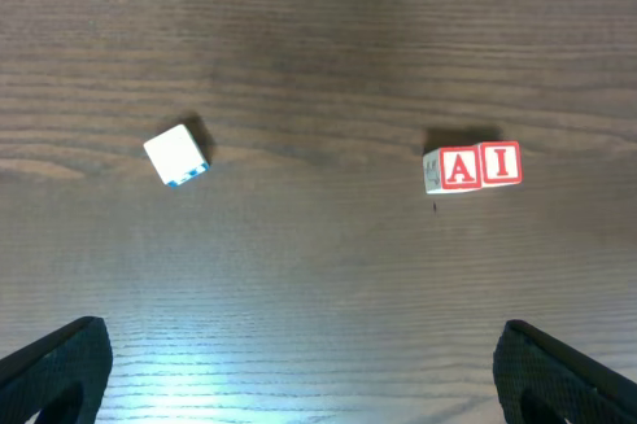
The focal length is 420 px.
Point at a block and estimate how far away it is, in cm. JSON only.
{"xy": [173, 151], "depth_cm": 27.7}
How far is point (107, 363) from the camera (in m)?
0.096
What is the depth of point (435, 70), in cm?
32.9
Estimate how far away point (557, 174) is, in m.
0.331
